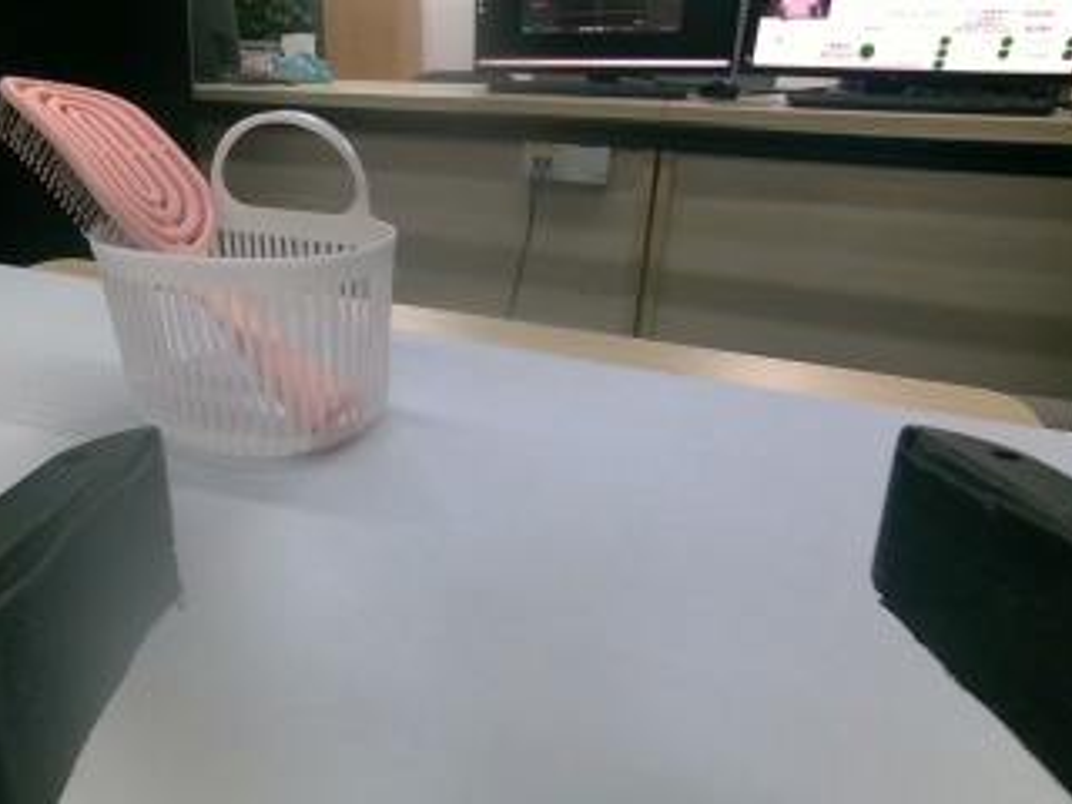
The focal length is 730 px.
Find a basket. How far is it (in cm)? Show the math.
Location: (249, 326)
Edge pixels: (116, 328), (395, 253)
Size in the image = sqrt((395 - 116)^2 + (328 - 253)^2) = 289 px
Physical size: about 12.6 cm
Distance from the camera = focal length * physical size / size in the image = 730 * 12.6 / 289 = 31.8 cm
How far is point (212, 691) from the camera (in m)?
0.21
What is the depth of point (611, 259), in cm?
152.5
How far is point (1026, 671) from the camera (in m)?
0.07
